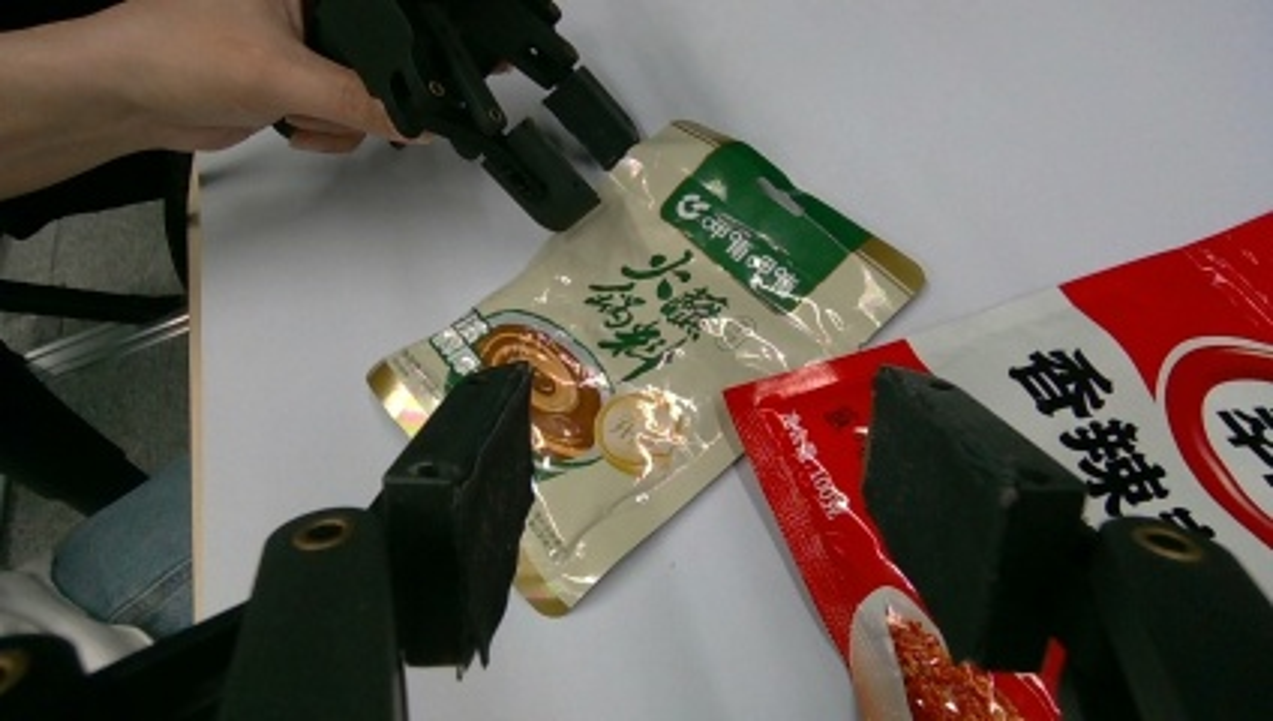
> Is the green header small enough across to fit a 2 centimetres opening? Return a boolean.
False
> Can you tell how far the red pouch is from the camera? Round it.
Approximately 20 centimetres
